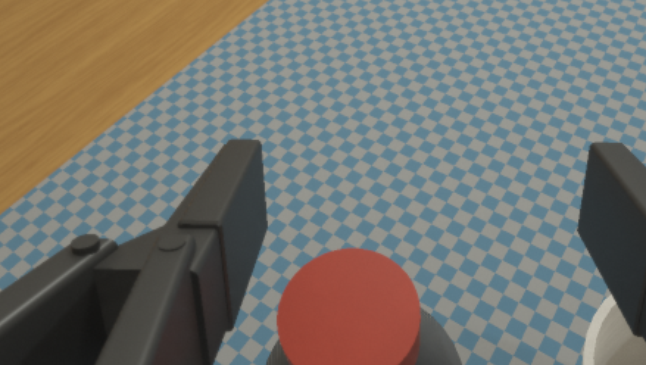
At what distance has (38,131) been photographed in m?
1.42

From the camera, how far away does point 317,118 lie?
0.36 metres

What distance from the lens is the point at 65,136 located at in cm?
139.8

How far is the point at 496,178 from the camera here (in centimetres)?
32.0

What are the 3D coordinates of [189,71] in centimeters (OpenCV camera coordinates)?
(-8.9, -7.6, 40.4)

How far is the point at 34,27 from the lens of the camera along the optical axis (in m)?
1.67

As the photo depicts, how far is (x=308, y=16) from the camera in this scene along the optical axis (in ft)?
1.40

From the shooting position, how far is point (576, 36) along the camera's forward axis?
1.255ft

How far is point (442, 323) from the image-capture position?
0.28 m

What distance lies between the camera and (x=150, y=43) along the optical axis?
5.164ft
